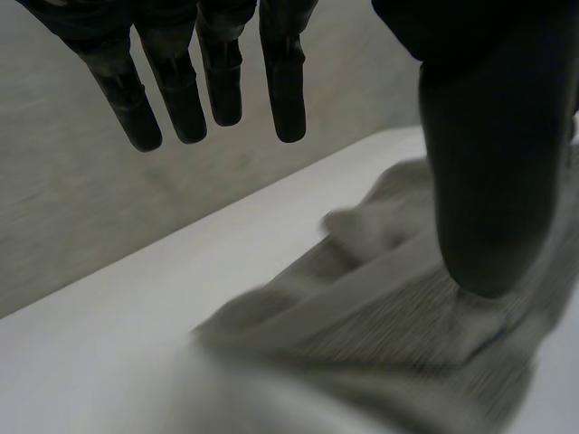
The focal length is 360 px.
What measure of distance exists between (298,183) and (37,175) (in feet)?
1.48

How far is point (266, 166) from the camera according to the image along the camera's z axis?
773mm

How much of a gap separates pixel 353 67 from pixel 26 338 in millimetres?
873

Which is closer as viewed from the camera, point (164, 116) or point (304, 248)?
point (304, 248)

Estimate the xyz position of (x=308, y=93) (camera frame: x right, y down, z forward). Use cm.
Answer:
(4.1, -29.5, 82.6)

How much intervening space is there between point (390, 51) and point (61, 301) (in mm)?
989

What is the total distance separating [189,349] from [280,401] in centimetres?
12.0

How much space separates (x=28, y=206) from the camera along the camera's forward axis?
51.3 centimetres

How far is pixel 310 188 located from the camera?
69.5cm

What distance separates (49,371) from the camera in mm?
365

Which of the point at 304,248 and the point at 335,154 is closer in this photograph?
the point at 304,248

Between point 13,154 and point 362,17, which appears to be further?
point 362,17

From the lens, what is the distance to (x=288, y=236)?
0.52m

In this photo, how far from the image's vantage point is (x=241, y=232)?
0.57m

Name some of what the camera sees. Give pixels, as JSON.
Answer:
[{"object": "towel", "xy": [398, 308]}]

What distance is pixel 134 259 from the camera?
22.88 inches

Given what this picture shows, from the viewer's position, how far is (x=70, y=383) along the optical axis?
1.112ft

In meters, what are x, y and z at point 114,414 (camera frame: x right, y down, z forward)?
(-0.144, 0.160, 0.289)
